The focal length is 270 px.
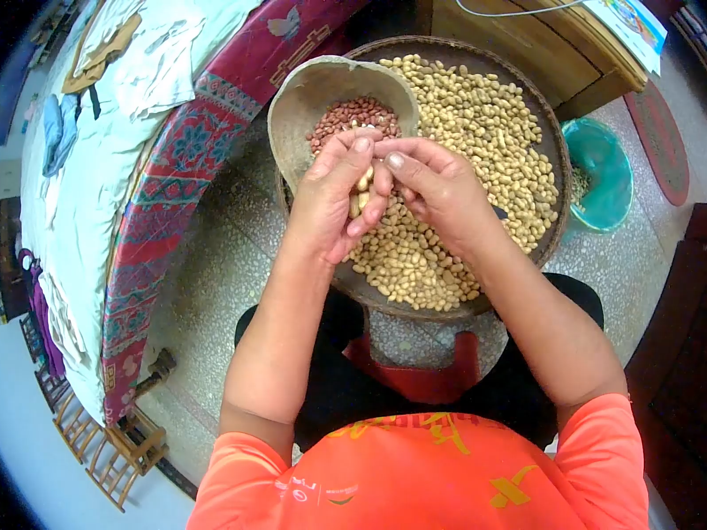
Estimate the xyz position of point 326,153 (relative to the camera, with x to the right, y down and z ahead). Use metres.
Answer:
(-0.027, -0.108, 0.248)

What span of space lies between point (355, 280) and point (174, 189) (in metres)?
0.369

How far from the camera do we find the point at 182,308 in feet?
2.912

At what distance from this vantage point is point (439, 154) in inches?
8.83

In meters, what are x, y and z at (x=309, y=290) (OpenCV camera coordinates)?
(-0.042, 0.024, 0.253)

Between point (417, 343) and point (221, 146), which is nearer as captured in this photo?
point (221, 146)

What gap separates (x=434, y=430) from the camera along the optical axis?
259 millimetres

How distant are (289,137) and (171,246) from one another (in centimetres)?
76.1

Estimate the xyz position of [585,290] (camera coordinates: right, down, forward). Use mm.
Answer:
(318, 34, 270)

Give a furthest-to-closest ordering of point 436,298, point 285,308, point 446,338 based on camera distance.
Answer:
point 446,338 → point 436,298 → point 285,308

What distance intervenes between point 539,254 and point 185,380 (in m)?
1.316

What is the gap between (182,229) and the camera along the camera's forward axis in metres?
0.845

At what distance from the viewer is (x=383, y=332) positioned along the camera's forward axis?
30.24 inches

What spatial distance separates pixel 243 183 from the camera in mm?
781

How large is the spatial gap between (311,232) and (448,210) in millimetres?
116

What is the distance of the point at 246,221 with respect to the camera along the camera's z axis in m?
0.802

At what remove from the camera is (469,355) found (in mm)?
622

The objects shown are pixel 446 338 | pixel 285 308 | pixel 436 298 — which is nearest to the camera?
pixel 285 308

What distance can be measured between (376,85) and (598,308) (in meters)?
0.455

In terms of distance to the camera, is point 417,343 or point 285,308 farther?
point 417,343

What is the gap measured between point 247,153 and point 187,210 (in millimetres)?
368

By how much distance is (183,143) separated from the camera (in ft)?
1.140
